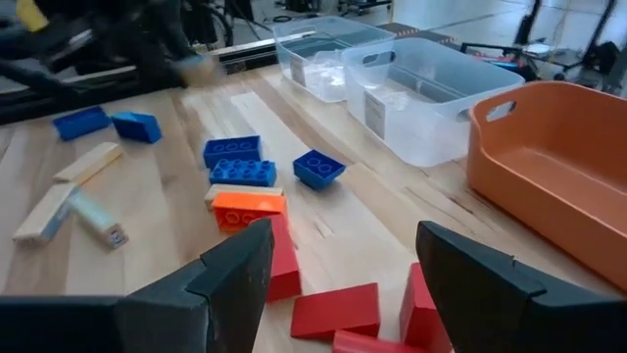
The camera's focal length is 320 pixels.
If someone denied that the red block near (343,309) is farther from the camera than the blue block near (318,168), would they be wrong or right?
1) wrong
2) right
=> 2
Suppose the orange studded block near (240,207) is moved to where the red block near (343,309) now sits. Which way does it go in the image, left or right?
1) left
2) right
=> 2
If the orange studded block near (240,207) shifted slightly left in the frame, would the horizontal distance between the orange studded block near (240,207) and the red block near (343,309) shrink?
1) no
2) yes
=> 1
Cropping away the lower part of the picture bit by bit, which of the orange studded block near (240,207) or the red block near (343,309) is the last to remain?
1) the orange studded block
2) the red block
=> 1
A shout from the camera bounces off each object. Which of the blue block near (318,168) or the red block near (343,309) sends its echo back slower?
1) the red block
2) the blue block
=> 2
